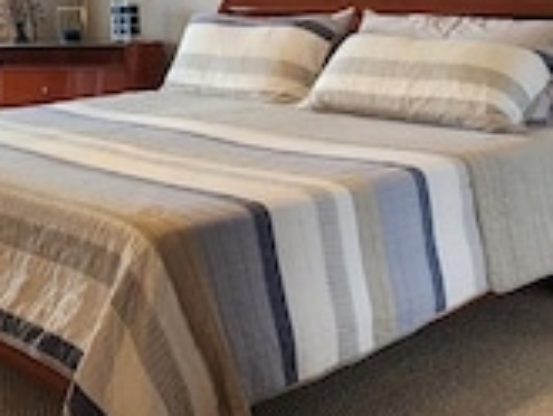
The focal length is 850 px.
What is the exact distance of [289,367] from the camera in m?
1.86

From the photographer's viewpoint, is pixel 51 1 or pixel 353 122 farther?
pixel 51 1

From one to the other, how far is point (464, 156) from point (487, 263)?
0.97 ft

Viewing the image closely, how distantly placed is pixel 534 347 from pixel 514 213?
0.44 meters

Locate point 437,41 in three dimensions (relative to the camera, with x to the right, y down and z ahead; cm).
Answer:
(53, -58, 298)

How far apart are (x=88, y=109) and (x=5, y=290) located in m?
1.34

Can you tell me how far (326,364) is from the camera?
1937 mm

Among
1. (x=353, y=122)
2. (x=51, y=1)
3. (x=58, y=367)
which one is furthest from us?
(x=51, y=1)

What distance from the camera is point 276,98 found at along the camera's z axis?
334cm

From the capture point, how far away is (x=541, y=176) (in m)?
2.64

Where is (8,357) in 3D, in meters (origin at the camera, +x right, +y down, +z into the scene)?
(-0.66, 0.36, 2.01)

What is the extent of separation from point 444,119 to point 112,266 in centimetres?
148

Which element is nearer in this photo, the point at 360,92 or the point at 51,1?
the point at 360,92

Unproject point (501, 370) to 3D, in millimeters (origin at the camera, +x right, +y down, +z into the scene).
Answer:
(603, 441, 2528)

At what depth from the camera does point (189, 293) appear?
1.68m

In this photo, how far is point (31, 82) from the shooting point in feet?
14.4

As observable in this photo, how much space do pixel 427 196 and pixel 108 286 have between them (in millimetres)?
891

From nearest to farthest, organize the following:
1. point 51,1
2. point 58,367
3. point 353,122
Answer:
point 58,367
point 353,122
point 51,1

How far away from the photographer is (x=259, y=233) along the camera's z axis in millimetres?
1802

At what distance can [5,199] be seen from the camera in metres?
1.97

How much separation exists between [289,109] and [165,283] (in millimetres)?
1632

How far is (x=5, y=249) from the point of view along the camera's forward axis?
196cm
